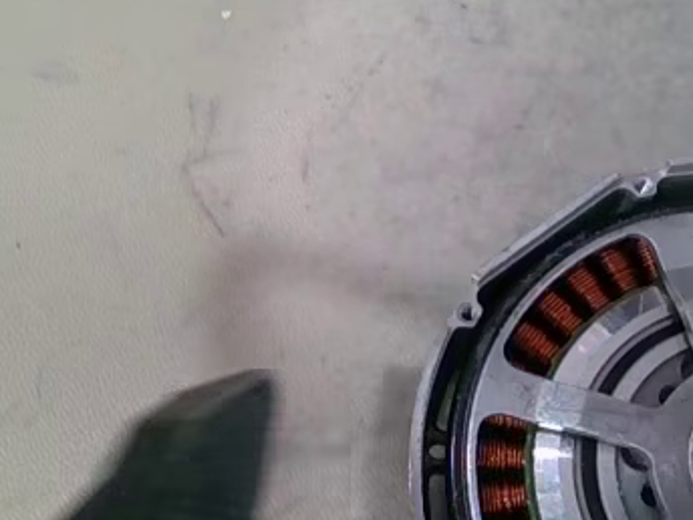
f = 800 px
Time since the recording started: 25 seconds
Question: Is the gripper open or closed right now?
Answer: I can't tell for sure, because only one blurry dark finger seems to be in view.

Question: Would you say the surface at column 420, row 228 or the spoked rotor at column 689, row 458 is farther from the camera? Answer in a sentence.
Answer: The surface at column 420, row 228 is deeper.

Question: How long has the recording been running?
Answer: 25 seconds

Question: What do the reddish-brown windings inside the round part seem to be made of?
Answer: They look like they're made of copper wire.

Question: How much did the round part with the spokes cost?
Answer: The photo doesn't show its price, so I can't tell.

